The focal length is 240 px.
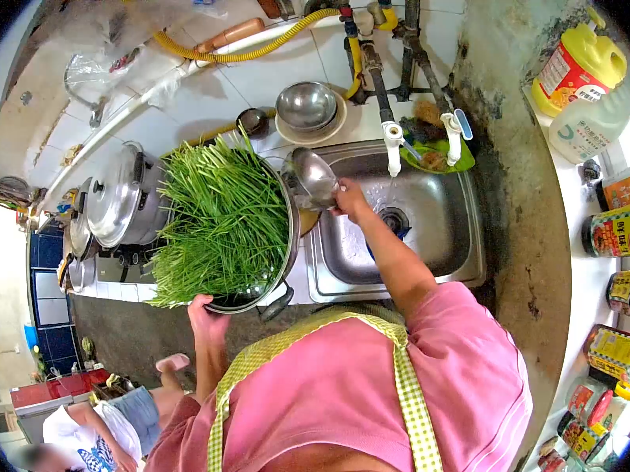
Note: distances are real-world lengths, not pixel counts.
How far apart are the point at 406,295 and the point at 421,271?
0.048m

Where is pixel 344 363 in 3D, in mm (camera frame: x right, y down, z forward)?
(31, 130, 222)

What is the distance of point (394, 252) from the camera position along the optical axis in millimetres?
407

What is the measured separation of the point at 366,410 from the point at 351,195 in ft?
1.329

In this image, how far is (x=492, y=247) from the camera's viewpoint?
496 millimetres

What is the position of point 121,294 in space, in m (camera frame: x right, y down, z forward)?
(-0.896, 0.260, 0.833)

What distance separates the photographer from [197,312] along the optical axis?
39.9 cm

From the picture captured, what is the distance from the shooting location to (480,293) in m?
0.534

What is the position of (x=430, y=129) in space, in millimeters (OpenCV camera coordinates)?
(317, -296, 564)

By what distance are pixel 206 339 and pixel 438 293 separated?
39.7cm

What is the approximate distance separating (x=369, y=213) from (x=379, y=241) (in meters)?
0.059

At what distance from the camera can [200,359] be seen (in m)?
0.375

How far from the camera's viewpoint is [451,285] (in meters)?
0.289

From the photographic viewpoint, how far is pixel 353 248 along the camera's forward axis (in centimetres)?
75.9

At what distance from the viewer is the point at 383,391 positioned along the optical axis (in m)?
0.168

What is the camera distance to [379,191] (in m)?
0.769
